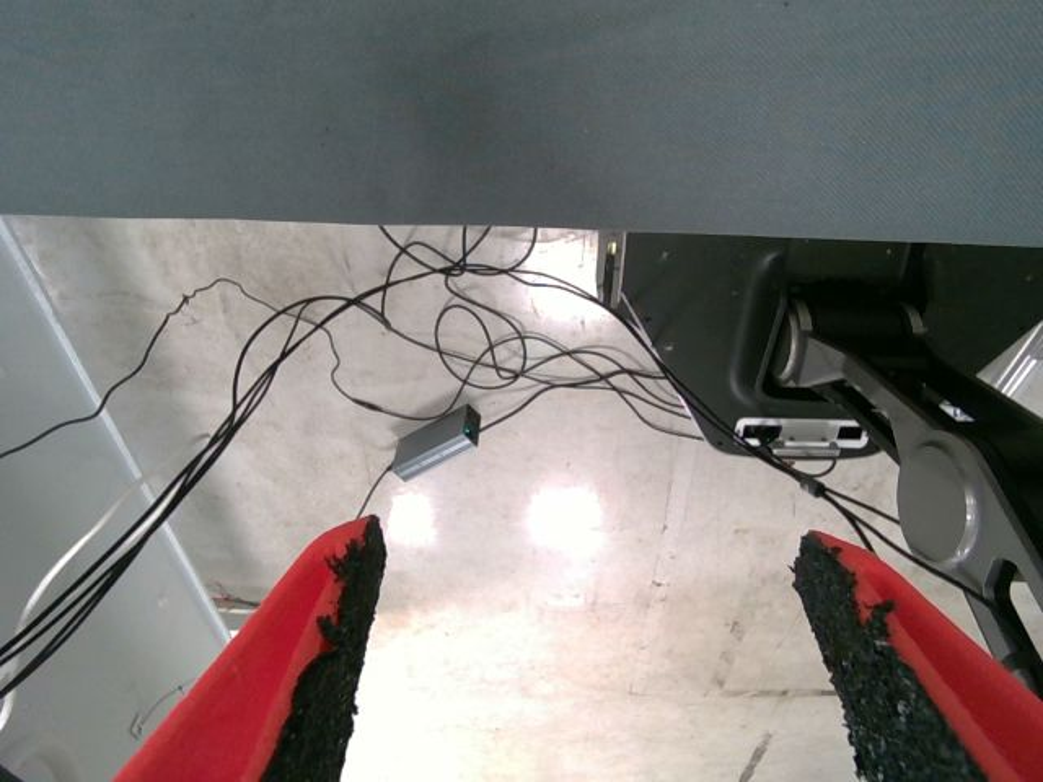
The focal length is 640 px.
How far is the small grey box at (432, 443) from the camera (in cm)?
141.4
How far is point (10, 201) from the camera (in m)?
0.197
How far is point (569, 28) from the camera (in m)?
0.164
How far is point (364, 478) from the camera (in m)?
1.572
